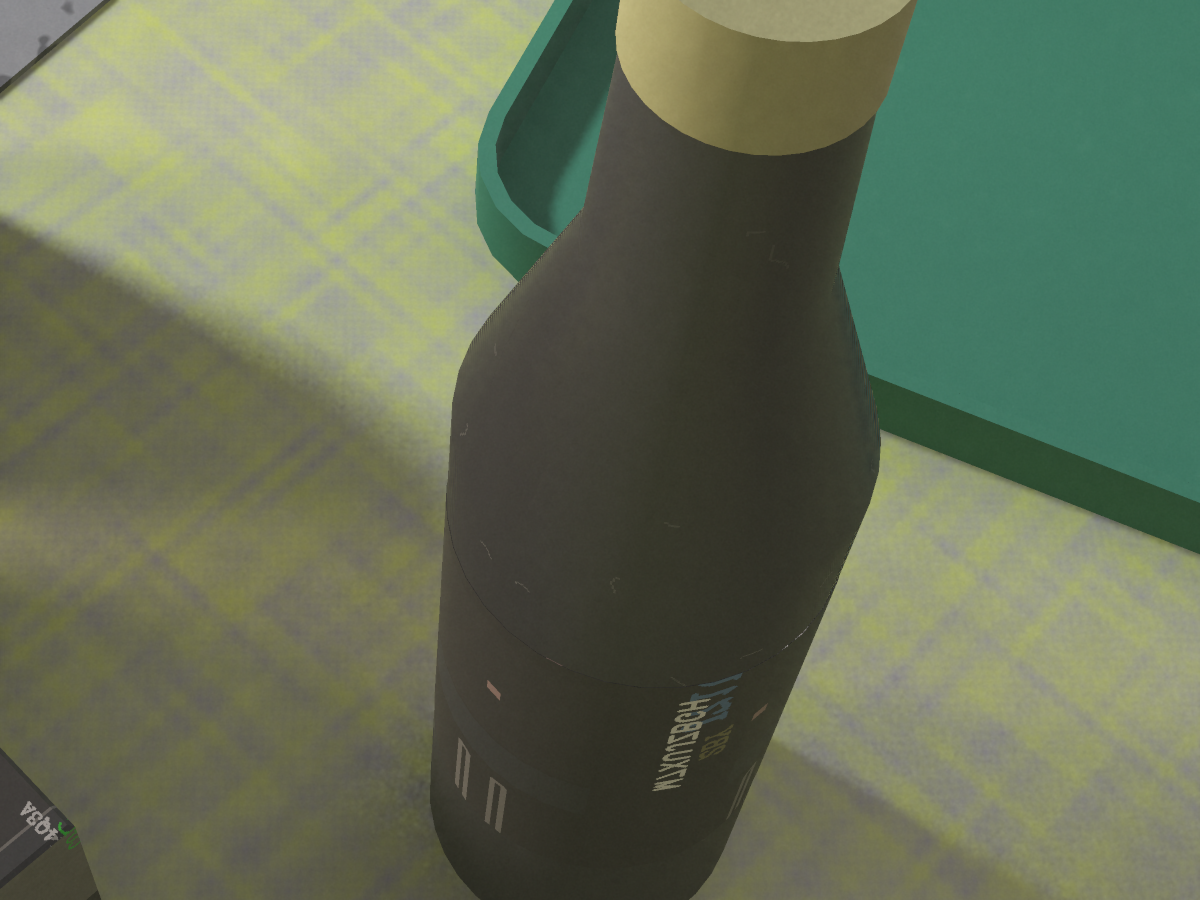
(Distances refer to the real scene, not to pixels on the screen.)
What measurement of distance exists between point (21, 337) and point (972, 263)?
21.6 cm

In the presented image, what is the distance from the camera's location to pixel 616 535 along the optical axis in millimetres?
257

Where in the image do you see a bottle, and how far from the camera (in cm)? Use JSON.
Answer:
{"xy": [660, 459], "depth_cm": 24.8}

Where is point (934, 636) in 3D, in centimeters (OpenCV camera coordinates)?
(7.0, 3.9, 42.3)

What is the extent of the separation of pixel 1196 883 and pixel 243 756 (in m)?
0.190

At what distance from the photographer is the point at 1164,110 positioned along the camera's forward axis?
50.1 cm

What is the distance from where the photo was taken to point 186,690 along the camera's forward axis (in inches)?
15.77

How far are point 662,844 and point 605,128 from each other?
15.7 centimetres

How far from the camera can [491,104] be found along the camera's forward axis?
0.486 meters

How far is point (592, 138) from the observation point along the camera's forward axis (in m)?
0.480

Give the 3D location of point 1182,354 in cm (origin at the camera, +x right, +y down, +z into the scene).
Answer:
(13.4, -2.2, 46.3)

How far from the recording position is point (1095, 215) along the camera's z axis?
482 mm

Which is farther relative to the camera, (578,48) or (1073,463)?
(578,48)

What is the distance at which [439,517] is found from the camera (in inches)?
16.78

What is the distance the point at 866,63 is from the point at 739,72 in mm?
13

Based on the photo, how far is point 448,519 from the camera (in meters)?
0.294

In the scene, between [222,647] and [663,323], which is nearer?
[663,323]
